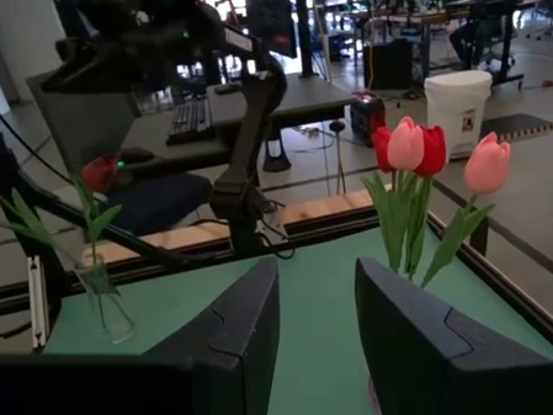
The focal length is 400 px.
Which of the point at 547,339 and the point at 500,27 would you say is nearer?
the point at 547,339

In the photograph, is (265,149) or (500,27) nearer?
(265,149)

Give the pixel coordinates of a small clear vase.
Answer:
[106, 309]

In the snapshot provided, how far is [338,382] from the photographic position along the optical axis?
52.2 centimetres

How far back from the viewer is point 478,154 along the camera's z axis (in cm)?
31.9

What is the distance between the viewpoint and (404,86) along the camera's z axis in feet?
15.189

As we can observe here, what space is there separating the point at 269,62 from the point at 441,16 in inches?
165.83

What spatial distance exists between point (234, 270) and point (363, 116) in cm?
290.7

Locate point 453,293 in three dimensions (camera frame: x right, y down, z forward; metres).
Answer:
(0.283, 0.137, 0.635)

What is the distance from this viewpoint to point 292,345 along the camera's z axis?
0.585m

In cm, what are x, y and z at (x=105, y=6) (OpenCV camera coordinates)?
(-18.6, -21.8, 43.4)

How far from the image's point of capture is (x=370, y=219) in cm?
83.8

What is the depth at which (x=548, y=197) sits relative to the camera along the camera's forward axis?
2354mm

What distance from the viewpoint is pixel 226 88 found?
5.067 feet

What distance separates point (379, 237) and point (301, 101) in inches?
25.11

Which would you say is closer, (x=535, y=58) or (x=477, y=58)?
(x=477, y=58)

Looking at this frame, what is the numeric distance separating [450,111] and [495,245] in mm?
1128

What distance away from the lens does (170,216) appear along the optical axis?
4.934 feet
